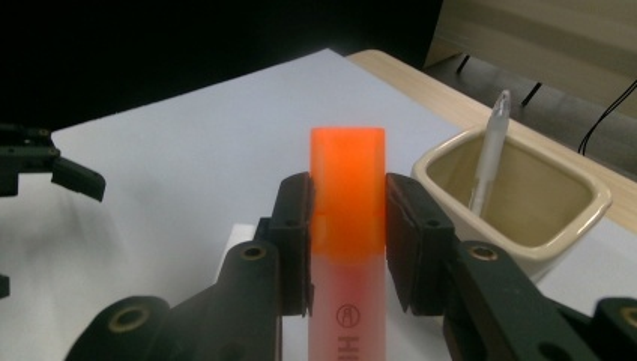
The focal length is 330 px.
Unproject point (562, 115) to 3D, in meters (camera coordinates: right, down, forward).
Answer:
(1.186, -0.313, 1.570)

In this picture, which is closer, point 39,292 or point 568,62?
point 39,292

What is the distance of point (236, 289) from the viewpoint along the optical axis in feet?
0.19

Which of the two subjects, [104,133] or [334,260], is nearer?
[334,260]

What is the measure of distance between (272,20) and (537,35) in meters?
1.04

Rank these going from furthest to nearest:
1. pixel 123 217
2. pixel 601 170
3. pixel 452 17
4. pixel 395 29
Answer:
1. pixel 452 17
2. pixel 395 29
3. pixel 601 170
4. pixel 123 217

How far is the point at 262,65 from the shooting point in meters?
0.90

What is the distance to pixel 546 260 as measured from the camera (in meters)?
0.14

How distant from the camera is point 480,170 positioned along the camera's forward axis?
7.91 inches

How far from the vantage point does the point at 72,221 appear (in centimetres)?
29.6

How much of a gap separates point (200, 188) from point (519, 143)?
0.27m

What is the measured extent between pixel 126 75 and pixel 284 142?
1.815 feet

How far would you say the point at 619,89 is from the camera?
1100mm

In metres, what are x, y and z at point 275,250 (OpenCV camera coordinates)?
(-0.009, 0.015, 0.068)

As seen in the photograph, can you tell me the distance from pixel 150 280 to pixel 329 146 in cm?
23.2

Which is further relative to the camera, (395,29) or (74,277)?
(395,29)

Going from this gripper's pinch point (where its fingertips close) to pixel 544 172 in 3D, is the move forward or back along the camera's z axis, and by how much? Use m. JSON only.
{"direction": "forward", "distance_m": 0.080}

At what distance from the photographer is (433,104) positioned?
462 mm

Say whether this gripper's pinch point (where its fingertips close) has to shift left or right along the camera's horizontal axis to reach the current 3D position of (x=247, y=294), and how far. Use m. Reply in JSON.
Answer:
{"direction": "left", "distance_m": 0.021}

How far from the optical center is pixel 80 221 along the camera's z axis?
0.972 ft

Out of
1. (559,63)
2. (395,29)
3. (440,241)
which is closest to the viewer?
(440,241)

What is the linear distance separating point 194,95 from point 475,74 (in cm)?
185.7

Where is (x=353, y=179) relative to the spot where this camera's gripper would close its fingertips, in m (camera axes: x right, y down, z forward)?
(0.000, -0.007, -0.028)

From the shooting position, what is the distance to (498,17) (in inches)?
52.11

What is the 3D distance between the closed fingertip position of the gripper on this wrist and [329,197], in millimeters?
30

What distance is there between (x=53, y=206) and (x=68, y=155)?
81mm

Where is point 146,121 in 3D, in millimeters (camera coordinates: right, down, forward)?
(-216, -74, 410)
